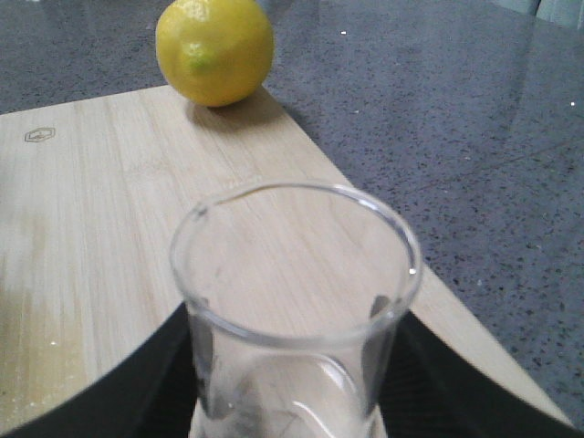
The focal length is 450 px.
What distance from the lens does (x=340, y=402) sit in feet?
0.33

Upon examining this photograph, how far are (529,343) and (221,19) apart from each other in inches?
7.70

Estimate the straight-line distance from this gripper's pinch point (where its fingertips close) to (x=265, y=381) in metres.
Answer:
0.02

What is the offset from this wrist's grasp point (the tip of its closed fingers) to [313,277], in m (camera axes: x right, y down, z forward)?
(0.006, -0.008, 0.040)

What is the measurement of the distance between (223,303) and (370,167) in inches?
5.55

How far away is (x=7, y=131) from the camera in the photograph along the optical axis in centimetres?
25.7

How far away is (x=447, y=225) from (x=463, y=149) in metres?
0.07

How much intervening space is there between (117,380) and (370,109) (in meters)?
0.27

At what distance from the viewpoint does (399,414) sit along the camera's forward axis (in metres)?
0.10

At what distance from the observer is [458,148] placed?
26.4 cm

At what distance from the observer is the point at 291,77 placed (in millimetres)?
358

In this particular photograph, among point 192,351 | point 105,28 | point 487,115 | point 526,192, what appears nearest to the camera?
point 192,351

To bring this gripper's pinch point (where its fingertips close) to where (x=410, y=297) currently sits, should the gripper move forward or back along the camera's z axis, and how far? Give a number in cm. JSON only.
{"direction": "forward", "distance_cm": 2.4}

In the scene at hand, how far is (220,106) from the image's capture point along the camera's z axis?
0.843ft

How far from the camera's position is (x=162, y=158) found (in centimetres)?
22.9

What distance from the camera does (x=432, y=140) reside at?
0.894 ft

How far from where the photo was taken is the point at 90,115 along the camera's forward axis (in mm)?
269

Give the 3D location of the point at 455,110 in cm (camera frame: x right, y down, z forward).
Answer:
(10.8, -6.6, 30.2)

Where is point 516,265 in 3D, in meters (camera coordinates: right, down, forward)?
(0.092, 0.024, 0.188)

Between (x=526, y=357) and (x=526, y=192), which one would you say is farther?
(x=526, y=192)

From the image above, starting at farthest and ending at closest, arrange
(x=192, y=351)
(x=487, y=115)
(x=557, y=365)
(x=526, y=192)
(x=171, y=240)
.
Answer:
(x=487, y=115)
(x=526, y=192)
(x=171, y=240)
(x=557, y=365)
(x=192, y=351)

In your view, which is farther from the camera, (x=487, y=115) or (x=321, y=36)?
(x=321, y=36)

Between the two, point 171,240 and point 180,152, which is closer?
point 171,240

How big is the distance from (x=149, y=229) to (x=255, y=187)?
0.163ft

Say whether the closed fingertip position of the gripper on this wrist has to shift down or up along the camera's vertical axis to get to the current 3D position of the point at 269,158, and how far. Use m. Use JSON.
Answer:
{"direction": "up", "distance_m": 0.058}

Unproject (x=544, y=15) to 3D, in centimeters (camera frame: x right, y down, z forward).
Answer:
(25.4, -19.8, 45.8)

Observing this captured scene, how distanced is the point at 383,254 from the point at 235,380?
3.25 inches
